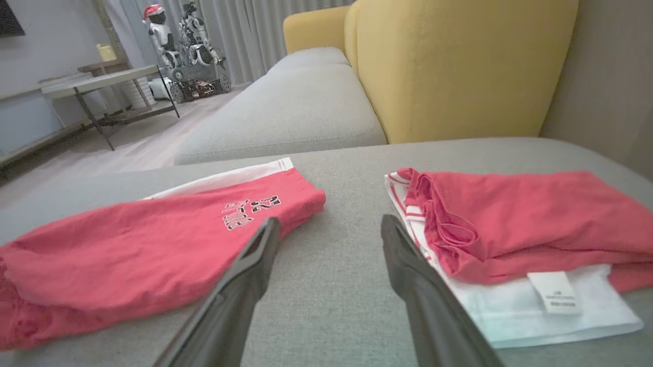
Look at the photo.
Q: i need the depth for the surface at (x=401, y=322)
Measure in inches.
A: The camera is 7.0 inches from the surface at (x=401, y=322).
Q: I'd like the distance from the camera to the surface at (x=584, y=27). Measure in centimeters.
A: It's roughly 40.3 centimeters from the lens.
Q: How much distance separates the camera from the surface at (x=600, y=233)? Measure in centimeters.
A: It's roughly 17.8 centimeters from the lens.
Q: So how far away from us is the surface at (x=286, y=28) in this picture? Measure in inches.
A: 99.1 inches.
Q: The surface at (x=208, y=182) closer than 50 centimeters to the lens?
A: Yes.
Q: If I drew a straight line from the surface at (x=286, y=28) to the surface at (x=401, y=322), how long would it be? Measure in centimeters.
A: ~302.5 centimeters
